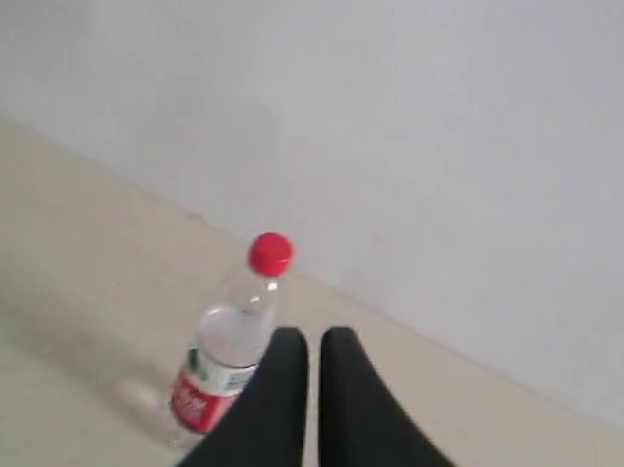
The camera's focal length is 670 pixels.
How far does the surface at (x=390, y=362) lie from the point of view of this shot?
77.4 centimetres
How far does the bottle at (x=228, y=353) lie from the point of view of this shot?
53.9 centimetres
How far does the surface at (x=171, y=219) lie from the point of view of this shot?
83.7 centimetres
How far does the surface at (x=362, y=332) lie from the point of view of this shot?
79.6 centimetres
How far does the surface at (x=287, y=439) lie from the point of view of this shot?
8.3 centimetres
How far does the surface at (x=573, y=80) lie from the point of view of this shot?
58.2 centimetres
